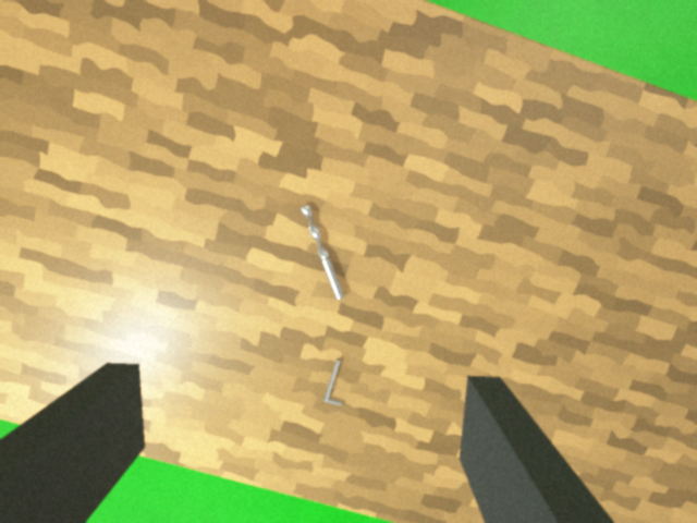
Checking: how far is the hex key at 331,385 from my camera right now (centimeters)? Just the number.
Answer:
40.3
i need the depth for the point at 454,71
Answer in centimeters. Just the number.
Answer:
35.0
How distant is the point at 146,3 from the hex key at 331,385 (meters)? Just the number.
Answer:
0.388
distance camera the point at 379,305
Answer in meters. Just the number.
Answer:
0.392
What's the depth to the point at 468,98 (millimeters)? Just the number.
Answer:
354
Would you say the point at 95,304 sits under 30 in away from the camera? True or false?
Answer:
True
